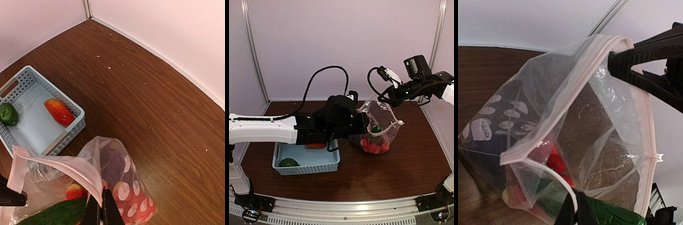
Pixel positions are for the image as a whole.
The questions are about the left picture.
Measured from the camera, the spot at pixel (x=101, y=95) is 0.489 m away.
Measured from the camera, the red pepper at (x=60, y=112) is 0.417 m away.
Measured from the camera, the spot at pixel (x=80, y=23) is 0.720 m away.
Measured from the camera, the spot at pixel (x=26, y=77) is 0.478 m away.
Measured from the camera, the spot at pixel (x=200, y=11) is 0.339 m away.
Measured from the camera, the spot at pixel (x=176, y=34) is 0.460 m away.
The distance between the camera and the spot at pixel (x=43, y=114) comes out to 0.465 m.
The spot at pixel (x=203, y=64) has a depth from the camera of 0.450 m.
